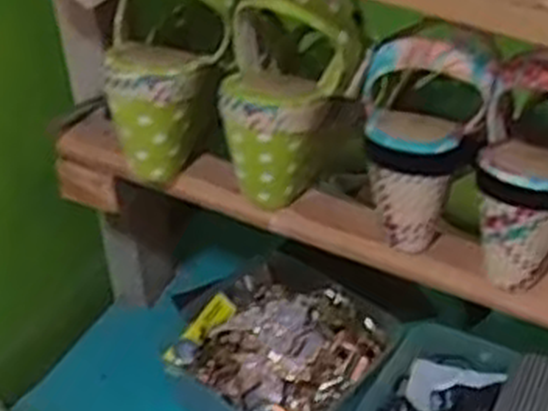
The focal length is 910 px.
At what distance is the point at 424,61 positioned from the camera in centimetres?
50.7

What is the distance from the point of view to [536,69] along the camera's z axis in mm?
481

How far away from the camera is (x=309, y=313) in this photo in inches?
30.53

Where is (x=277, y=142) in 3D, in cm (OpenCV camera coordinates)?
(0.3, -3.9, 56.6)

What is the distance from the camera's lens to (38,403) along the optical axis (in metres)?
0.805

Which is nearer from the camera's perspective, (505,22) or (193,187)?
(505,22)

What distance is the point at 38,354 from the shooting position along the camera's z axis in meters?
0.885

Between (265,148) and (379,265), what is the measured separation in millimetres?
108

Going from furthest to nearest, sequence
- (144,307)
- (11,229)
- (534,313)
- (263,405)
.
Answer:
1. (144,307)
2. (11,229)
3. (263,405)
4. (534,313)

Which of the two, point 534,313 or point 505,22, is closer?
point 505,22

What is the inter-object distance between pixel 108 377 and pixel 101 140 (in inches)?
9.66

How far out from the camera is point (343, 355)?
74.2 cm

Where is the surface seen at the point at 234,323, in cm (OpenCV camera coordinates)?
(-3.3, 10.0, 77.5)

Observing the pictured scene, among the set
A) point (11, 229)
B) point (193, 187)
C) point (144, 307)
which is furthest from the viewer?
point (144, 307)

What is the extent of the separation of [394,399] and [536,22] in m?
0.398

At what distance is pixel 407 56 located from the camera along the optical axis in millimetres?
516

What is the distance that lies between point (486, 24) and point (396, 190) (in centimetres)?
12.3

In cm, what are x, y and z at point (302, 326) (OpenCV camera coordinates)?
(2.5, 10.1, 75.9)

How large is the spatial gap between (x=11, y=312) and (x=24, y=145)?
6.37 inches

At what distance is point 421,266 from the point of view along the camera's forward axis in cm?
57.3

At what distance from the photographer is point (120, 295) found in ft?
2.941

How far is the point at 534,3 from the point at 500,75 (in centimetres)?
7.9
